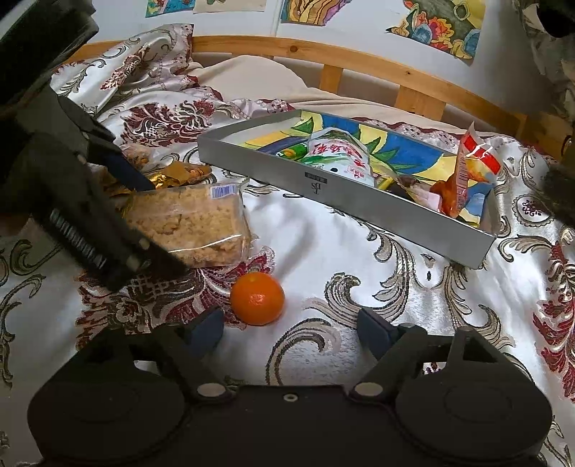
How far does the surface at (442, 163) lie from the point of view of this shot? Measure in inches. roughly 14.0 inches
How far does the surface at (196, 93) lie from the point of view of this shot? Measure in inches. roughly 17.9 inches
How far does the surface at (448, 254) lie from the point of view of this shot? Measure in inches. roughly 7.8 inches
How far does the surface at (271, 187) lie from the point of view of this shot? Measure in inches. roughly 10.6 inches
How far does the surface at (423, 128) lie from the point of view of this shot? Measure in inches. roughly 17.2 inches
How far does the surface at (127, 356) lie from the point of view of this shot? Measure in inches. roughly 2.6 inches
